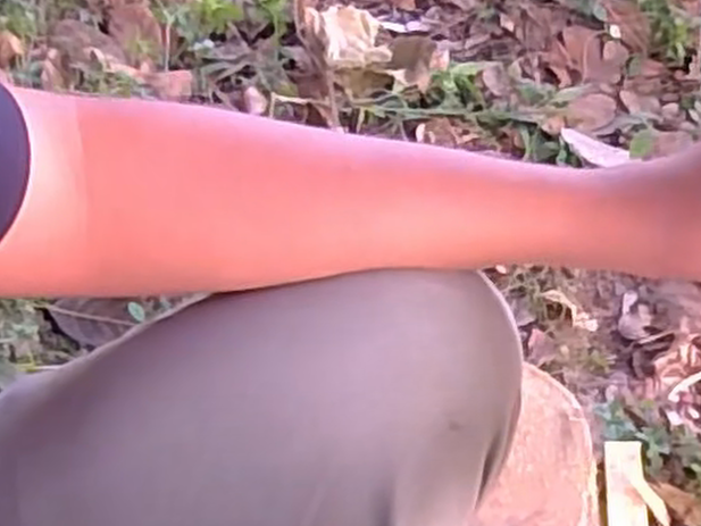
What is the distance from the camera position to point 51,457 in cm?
40.3

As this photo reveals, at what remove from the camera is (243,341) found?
1.271 feet

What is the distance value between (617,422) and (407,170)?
0.58 meters

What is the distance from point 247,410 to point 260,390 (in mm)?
10

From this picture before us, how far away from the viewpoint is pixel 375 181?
373 millimetres

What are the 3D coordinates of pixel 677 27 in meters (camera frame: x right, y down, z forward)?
(0.482, -0.345, 1.254)

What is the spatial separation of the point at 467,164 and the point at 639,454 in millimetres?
603

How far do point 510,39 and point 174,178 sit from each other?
1061 millimetres

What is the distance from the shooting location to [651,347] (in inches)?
38.65

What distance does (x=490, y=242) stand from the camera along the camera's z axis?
369 mm

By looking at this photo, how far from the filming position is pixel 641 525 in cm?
82.1

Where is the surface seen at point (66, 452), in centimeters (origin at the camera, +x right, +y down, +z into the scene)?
(-12.6, 8.5, 40.1)

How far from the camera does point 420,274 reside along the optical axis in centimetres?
38.6

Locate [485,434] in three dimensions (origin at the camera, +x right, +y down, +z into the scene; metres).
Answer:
(0.059, 0.074, 0.376)

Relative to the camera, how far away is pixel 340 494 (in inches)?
14.34

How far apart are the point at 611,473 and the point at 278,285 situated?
583mm

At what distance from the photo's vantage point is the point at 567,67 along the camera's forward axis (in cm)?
131.4

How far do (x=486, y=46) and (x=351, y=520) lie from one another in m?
1.08
